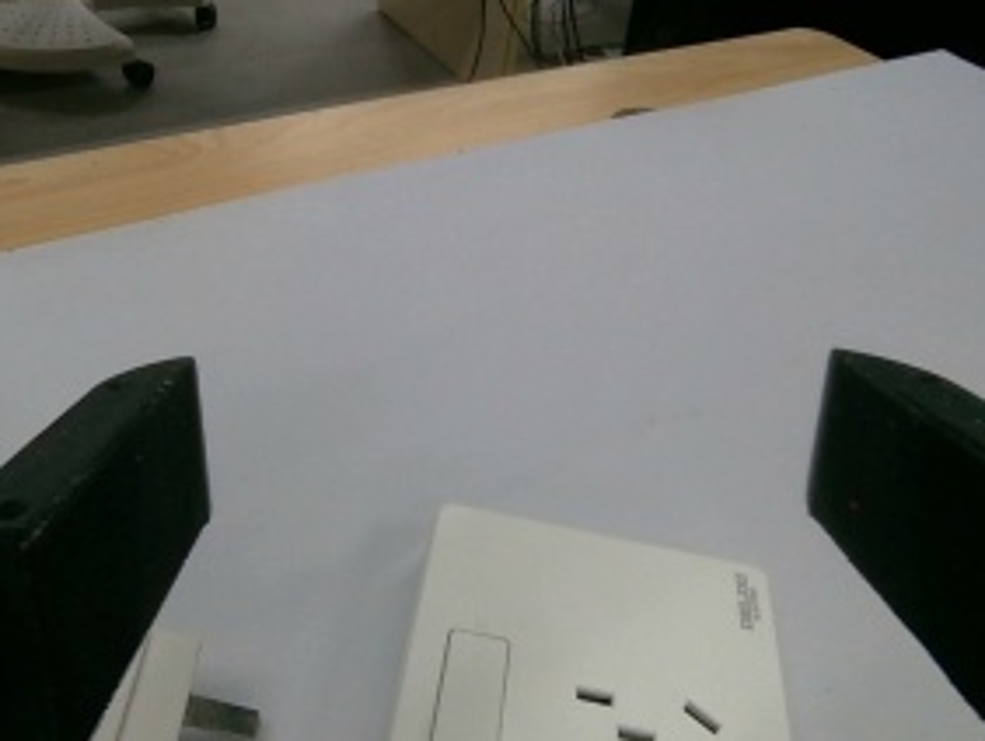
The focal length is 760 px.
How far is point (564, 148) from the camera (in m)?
0.38
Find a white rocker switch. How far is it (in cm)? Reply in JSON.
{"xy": [469, 704], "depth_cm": 16.0}
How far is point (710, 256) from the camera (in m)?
0.33
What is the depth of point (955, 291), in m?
0.33
